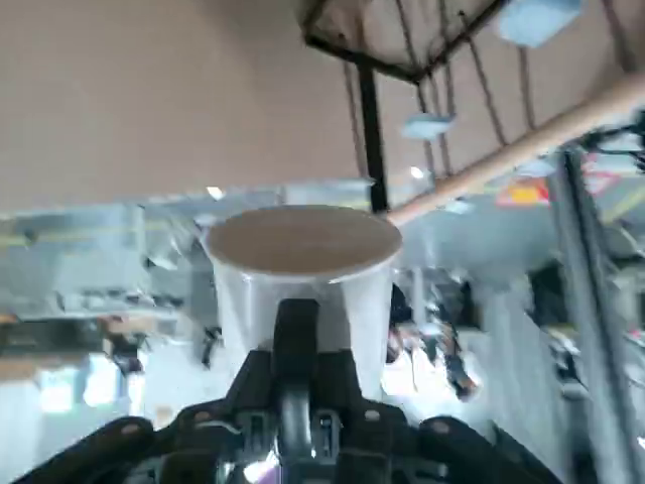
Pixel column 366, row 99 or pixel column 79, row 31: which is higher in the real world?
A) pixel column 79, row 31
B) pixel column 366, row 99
B) pixel column 366, row 99
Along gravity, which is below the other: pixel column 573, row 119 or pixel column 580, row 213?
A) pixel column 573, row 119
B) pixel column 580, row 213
B) pixel column 580, row 213
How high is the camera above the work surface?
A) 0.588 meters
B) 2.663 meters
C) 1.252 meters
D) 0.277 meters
D) 0.277 meters
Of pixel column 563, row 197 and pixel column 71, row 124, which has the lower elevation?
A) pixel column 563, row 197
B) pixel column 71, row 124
B) pixel column 71, row 124
